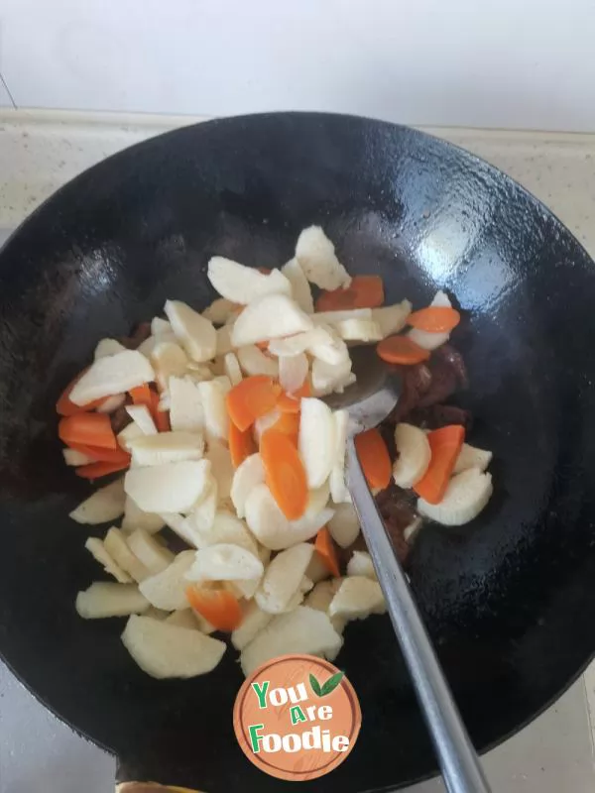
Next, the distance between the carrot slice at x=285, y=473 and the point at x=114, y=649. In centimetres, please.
12.9 cm
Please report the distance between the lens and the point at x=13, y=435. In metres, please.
0.609 m
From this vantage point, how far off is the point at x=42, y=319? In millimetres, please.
634 mm
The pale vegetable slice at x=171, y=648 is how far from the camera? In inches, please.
22.4 in
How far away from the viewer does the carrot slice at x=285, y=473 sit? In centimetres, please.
59.8 cm
